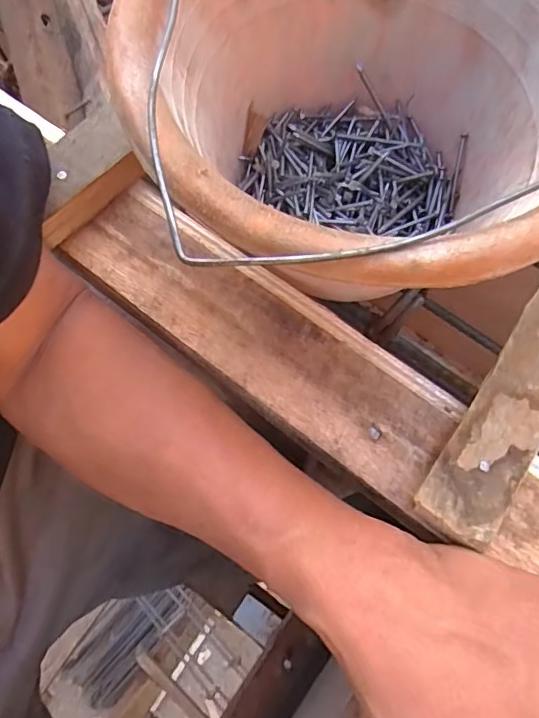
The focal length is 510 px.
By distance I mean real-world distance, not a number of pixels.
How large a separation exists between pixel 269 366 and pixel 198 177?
0.394ft

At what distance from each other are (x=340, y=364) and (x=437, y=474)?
0.076 meters

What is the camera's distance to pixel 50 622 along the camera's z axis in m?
0.434

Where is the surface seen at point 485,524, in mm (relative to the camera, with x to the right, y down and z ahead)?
(100, 75, 242)

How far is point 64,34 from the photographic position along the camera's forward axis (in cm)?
38.2

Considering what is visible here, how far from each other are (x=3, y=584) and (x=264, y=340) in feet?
0.933

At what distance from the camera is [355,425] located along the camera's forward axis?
0.276 meters

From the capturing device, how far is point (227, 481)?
24.6cm

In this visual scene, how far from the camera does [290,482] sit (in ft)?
0.829

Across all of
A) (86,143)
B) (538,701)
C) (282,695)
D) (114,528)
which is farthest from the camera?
(282,695)

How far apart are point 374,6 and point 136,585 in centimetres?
49.0

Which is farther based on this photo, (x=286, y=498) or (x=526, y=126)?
(x=526, y=126)

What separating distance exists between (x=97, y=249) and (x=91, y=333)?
60 mm

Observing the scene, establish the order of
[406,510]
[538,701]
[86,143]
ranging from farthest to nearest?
[86,143] → [406,510] → [538,701]

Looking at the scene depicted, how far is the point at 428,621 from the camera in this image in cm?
21.1

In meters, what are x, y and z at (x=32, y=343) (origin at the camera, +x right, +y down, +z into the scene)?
(-0.124, -0.009, 0.272)

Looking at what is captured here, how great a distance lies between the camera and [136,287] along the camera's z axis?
30.0 cm

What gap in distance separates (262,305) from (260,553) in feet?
0.437

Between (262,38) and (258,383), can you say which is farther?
(262,38)

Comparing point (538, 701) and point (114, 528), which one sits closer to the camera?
point (538, 701)

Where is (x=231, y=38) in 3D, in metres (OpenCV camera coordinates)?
(-0.024, -0.201, 0.297)

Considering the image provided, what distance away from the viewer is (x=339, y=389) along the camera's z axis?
0.281 meters

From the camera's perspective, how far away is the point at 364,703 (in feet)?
0.694
